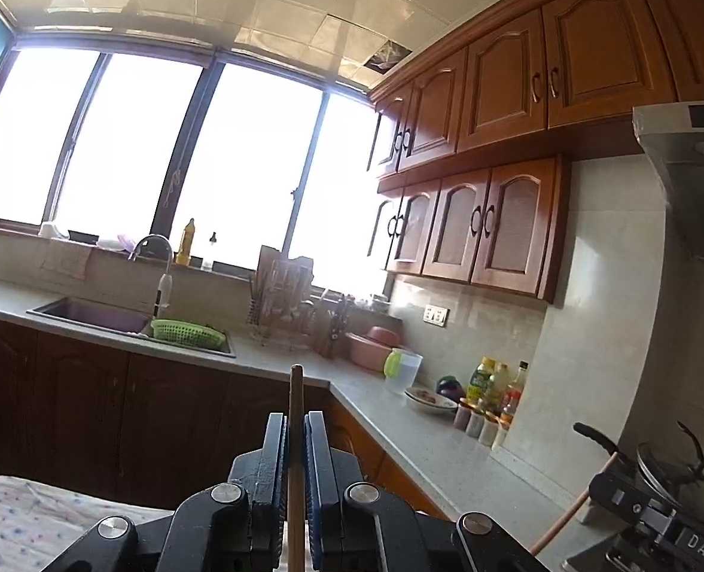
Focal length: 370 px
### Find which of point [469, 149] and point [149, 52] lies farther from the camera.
point [149, 52]

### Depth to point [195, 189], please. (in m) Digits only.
1.74

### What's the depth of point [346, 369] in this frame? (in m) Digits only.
1.53

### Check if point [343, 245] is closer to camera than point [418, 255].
No

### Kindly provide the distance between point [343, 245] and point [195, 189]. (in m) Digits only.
0.85

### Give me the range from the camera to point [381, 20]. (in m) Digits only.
1.28

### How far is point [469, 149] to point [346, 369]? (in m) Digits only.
0.99

